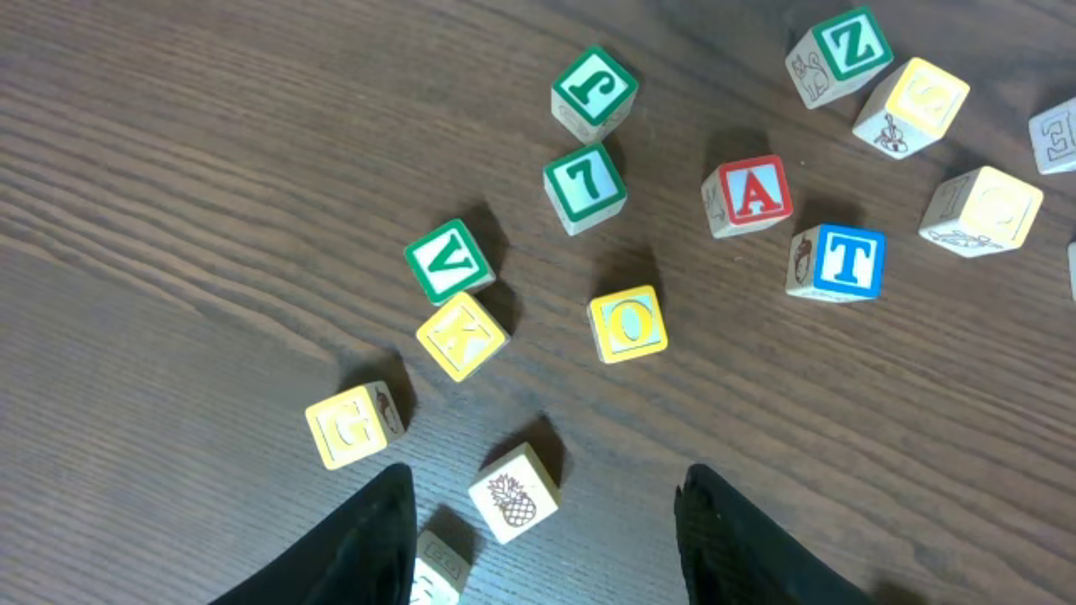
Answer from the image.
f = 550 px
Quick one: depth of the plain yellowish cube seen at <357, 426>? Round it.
The depth of the plain yellowish cube seen at <357, 426> is 10 inches.
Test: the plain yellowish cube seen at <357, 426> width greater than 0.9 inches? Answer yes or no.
yes
